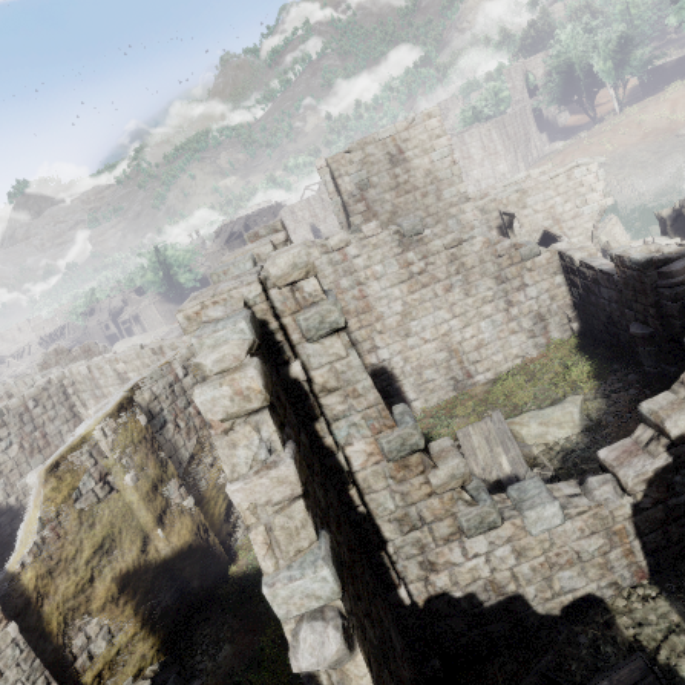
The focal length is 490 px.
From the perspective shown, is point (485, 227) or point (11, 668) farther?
point (485, 227)

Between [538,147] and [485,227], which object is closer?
[485,227]

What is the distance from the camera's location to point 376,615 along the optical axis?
23.4ft

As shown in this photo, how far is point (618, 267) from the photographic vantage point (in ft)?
42.9

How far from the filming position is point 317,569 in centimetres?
532

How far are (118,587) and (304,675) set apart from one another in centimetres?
950

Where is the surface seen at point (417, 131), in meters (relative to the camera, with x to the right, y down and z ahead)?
(3.14, -8.90, 19.70)

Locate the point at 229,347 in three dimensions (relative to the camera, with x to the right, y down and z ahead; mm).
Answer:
(-1351, 27, 5872)

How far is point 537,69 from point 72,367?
69.7 metres

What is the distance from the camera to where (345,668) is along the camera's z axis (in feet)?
17.9

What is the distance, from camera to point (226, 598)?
1445 cm

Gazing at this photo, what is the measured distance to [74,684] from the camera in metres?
11.8

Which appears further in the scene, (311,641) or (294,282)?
(294,282)

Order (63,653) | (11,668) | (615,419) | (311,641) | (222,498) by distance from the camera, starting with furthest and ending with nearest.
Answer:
(222,498), (615,419), (63,653), (11,668), (311,641)

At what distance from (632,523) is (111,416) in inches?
471

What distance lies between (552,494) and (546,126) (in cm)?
6734

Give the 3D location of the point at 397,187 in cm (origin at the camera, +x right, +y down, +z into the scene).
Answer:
(238, -675, 2060)

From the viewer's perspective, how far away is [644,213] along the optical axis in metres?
32.7

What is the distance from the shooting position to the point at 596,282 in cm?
1530

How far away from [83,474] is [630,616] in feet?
39.6

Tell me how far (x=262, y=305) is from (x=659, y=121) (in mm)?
52817

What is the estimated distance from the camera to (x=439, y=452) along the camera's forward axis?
877cm

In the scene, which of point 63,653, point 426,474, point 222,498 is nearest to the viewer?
point 426,474
